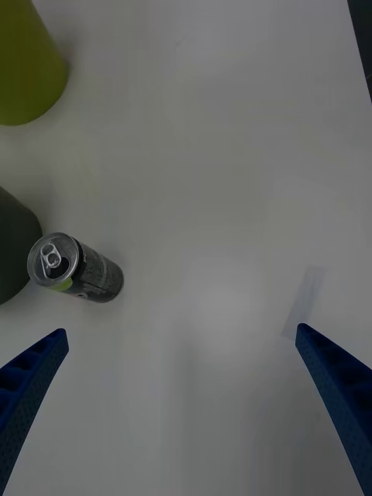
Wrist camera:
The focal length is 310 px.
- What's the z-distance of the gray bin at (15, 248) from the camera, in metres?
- That's 0.353 metres.
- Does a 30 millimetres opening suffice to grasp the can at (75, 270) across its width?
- No
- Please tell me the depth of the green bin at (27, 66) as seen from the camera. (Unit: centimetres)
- Around 41.3 centimetres.
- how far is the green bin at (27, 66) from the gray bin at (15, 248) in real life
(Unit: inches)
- The distance is about 10.2 inches.
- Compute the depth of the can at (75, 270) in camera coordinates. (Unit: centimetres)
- 27.0 centimetres from the camera.
